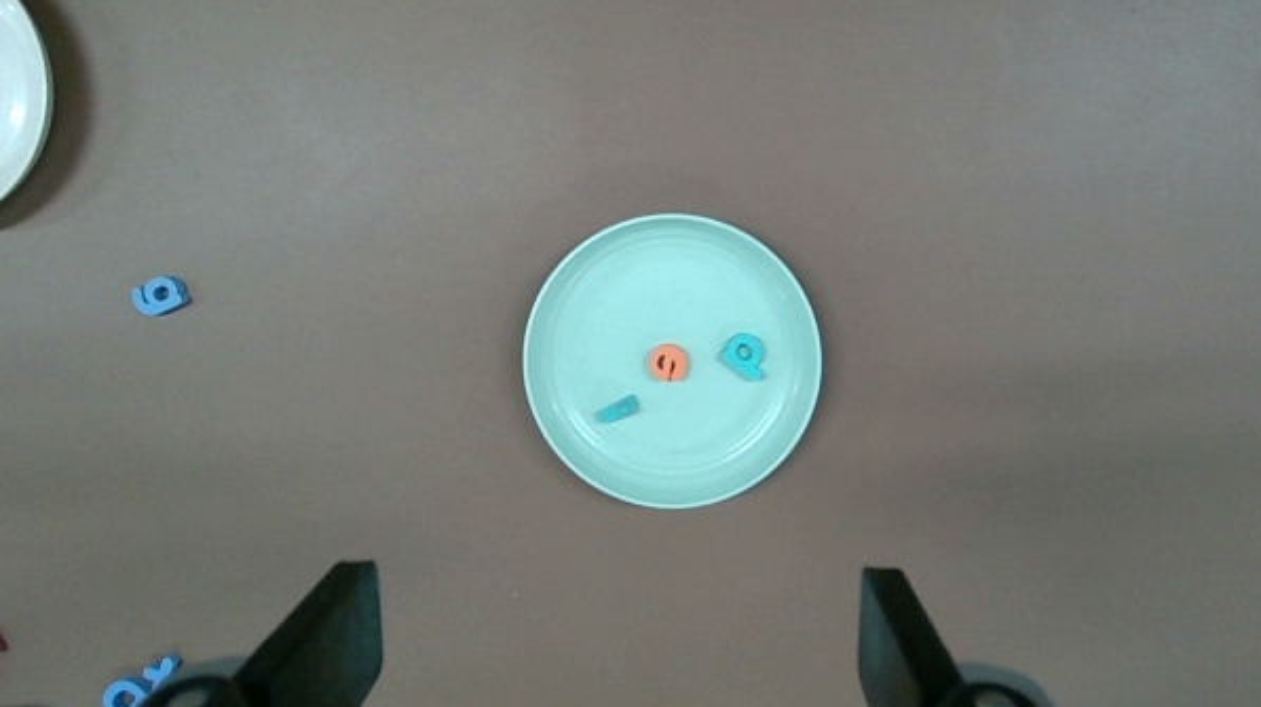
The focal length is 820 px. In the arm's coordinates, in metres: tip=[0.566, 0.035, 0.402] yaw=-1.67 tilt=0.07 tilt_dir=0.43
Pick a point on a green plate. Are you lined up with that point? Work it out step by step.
Green plate: at (660, 279)
Where the gripper would land: (681, 343)
Offset right in the image ~ -0.014 m
Offset up in the image ~ 0.044 m
Image right, in the arm's axes = (cos(yaw), sin(yaw)) = (cos(-1.67), sin(-1.67)) = (-0.099, -0.995)
Image up, in the arm's axes = (-sin(yaw), cos(yaw)) = (0.995, -0.099)
Move = offset right * image right + offset up * image up = -0.014 * (-0.099, -0.995) + 0.044 * (0.995, -0.099) = (0.045, 0.010) m
Goal = tip + move = (0.566, 0.035) + (0.045, 0.010) = (0.611, 0.045) m
Distance to move = sqrt(0.045**2 + 0.010**2) = 0.046 m
Lined up (within 0.02 m)? 0.046 >= 0.02, so no
